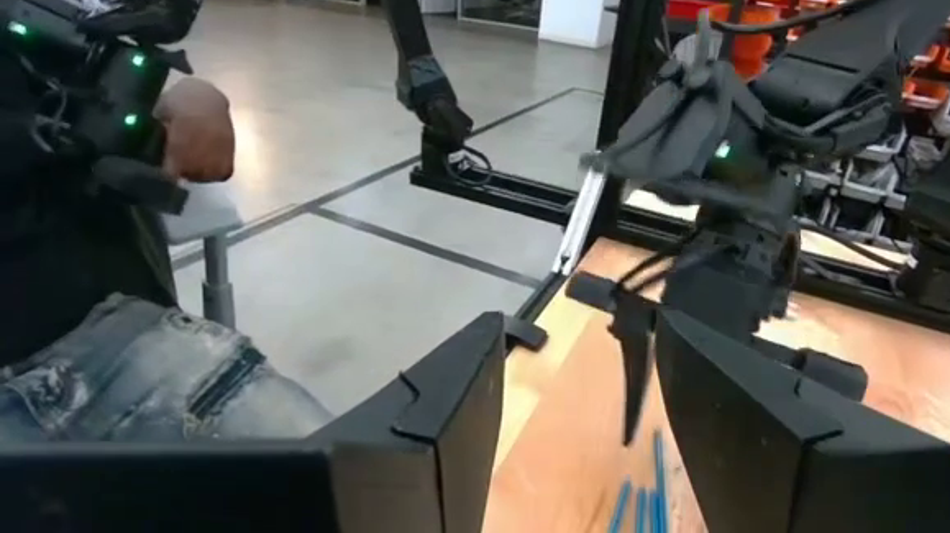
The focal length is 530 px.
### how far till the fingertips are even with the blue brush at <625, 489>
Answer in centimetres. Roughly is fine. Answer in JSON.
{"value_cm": 17}

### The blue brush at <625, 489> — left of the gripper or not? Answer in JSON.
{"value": false}

